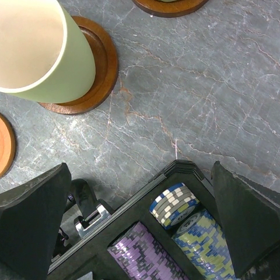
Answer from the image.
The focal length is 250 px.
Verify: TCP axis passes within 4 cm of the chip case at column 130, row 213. no
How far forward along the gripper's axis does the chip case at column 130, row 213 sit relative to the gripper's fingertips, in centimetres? 1.2 cm
